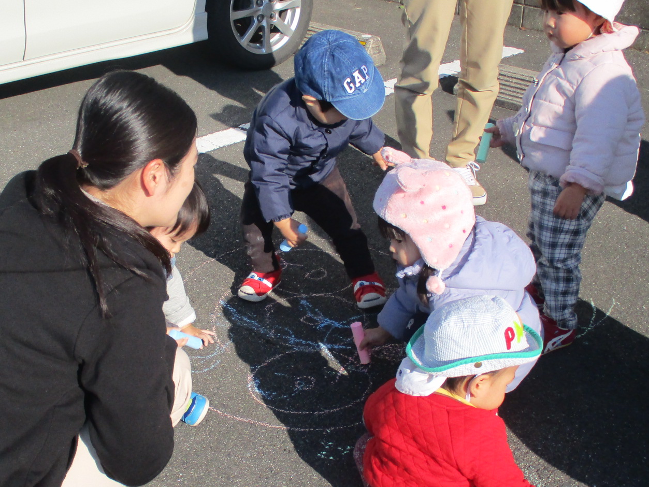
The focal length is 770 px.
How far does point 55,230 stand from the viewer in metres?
1.56

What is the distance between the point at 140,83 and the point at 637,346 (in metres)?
2.13

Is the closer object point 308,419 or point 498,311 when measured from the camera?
point 498,311

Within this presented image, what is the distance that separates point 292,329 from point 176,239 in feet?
3.43

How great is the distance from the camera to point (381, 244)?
366 cm

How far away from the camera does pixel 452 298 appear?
2320 mm

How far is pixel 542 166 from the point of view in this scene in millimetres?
2879

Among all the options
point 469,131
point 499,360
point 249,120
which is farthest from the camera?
point 249,120

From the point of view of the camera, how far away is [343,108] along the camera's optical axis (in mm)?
2830

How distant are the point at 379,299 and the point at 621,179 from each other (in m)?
0.99

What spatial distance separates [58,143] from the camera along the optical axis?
4.52 metres

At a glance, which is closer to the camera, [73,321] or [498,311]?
[73,321]

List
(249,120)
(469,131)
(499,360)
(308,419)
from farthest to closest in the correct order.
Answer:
(249,120) → (469,131) → (308,419) → (499,360)

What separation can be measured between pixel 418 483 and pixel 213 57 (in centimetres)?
448

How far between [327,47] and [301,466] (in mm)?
1491

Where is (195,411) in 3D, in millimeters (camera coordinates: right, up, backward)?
(-439, -571, -2563)

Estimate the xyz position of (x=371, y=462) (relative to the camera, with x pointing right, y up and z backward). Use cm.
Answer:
(13, -62, -218)

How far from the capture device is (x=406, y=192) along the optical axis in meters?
2.34

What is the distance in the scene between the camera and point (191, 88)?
5331 mm

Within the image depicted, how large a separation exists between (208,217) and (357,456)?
88 centimetres

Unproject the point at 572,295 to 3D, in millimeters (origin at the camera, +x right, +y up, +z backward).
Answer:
(898, -191, -2880)

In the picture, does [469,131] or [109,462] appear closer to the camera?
[109,462]

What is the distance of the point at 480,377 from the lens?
198 cm
